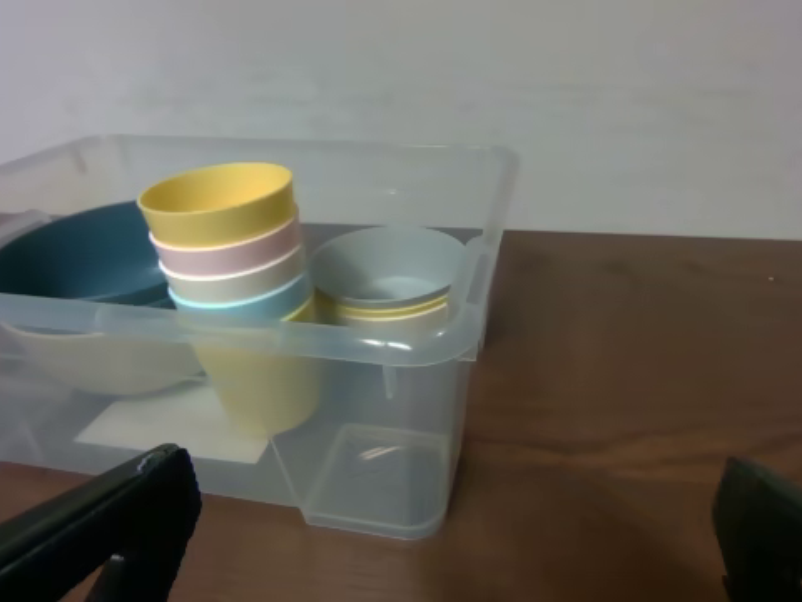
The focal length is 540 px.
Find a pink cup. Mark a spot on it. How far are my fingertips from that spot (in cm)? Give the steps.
Where the fingertips would meet: pixel (446, 498), depth ≈ 9.5 cm
Pink cup: pixel (231, 258), depth ≈ 25.3 cm
Ahead = object depth - fingertip depth = 25.3 - 9.5 = 15.8 cm
Right of the fingertips ≈ -10.1 cm
Down from the fingertips ≈ -5.4 cm
Total distance = sqrt(ahead^2 + right^2 + down^2) = sqrt(15.8^2 + (-10.1)^2 + (-5.4)^2) = 19.5 cm
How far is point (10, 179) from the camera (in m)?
0.395
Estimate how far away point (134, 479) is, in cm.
8.3
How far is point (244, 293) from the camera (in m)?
0.264
